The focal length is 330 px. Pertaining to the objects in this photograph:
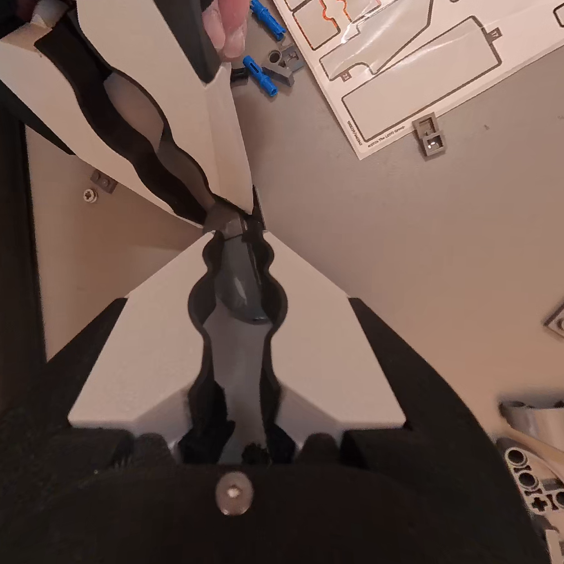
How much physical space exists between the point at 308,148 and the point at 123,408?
136mm

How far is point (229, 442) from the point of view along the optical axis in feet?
0.541

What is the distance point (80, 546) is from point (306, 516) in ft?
0.102

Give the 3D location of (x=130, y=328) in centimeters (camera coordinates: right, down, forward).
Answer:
(-3.9, 1.2, 8.0)

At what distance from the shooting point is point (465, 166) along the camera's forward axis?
0.473ft

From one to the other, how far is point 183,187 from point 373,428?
126mm

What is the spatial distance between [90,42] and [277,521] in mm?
125

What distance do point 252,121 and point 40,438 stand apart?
0.154m

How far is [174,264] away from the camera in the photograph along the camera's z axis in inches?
4.11

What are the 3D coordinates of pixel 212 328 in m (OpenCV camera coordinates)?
(-0.037, 0.023, 0.166)

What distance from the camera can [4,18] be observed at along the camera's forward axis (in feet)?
0.283

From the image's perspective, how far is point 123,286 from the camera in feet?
0.577

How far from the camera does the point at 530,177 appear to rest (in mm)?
140

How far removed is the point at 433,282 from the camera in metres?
0.147

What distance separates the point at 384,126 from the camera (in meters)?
0.149

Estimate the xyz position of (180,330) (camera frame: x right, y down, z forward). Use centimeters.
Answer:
(-2.6, 1.2, 8.1)

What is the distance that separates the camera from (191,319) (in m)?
0.085
